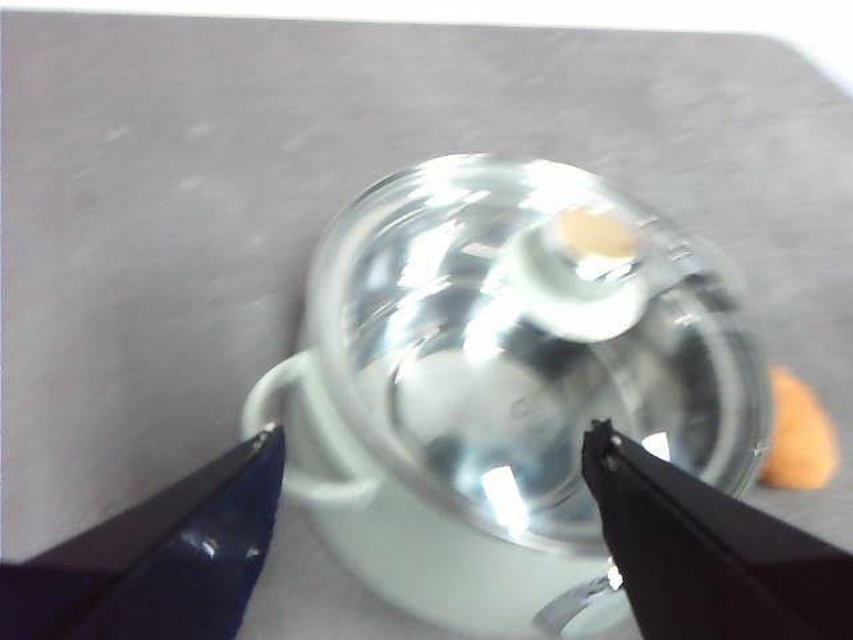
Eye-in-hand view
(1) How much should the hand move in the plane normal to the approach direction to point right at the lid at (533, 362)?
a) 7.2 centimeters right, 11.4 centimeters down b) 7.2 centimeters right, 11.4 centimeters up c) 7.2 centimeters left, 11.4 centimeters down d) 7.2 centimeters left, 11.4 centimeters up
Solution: a
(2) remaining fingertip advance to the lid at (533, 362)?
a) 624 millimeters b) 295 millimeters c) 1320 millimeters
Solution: b
